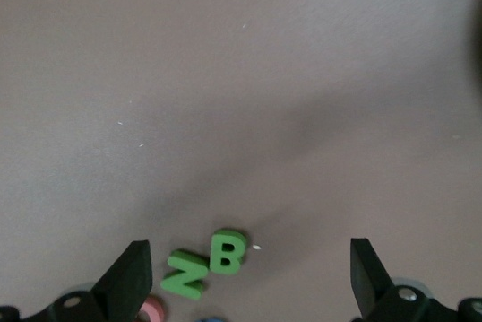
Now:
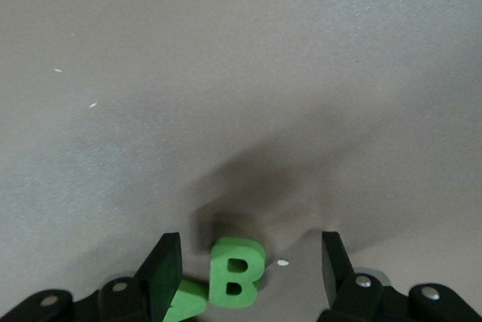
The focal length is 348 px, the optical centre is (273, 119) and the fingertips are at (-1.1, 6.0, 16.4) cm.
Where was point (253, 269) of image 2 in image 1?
[238, 250]
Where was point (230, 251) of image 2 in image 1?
[223, 238]
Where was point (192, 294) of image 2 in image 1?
[198, 264]
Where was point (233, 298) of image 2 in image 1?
[225, 268]
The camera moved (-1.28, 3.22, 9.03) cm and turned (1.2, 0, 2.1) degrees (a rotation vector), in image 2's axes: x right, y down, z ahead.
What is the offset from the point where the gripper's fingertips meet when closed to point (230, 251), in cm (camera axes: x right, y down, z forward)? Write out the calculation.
Same point in image 1: (223, 238)
Lens distortion: small
With the camera's turn undone = (223, 238) rotated by (-1.2, 0, -2.1) degrees = (227, 248)
Shift in x = 227 - 230 = -3 px, too small to triangulate
Estimated depth ~ 15.1 cm
Right of the camera = (x - centre x) * depth / focal length = (230 - 273) * 15.1 / 348 = -1.9 cm
Down from the camera = (y - centre y) * depth / focal length = (251 - 119) * 15.1 / 348 = 5.7 cm
Offset = (right, down, depth) - fingertips = (-1.9, 5.7, 15.1) - (-1.1, 6.0, 16.4) = (-0.8, -0.3, -1.3) cm
Between the fingers? yes
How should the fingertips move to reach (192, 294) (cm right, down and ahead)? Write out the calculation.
Same point in image 1: (198, 264)
Lens distortion: small
With the camera's turn undone = (198, 264) rotated by (-1.2, 0, -2.1) degrees = (203, 275)
Shift in y = 275 - 294 = -19 px
Pixels from centre = 275 - 119 = 156 px
Depth = (focal length * move down - pixels from centre * move ahead) / shift = (348 * 3.22 - 156 * 9.03) / (-19) = (1120.56 - 1408.68) / (-19) = -288.12 / (-19) = 15.2 cm
Right of the camera = (x - centre x) * depth / focal length = (192 - 273) * 15.2 / 348 = -3.5 cm
Down from the camera = (y - centre y) * depth / focal length = (294 - 119) * 15.2 / 348 = 7.6 cm
Offset = (right, down, depth) - fingertips = (-3.5, 7.6, 15.2) - (-1.1, 6.0, 16.4) = (-2.4, 1.6, -1.2) cm
Between the fingers? maybe
